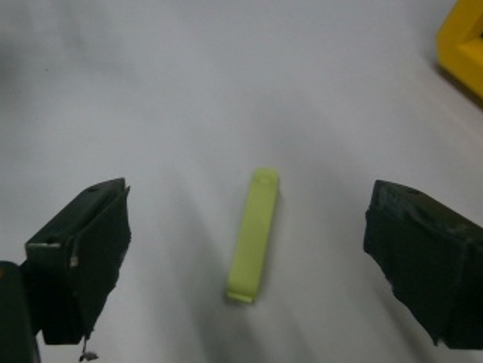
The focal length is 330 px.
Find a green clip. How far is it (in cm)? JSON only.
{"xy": [254, 233], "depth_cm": 14.6}
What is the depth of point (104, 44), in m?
0.233
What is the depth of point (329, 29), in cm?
23.5
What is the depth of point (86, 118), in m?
0.197
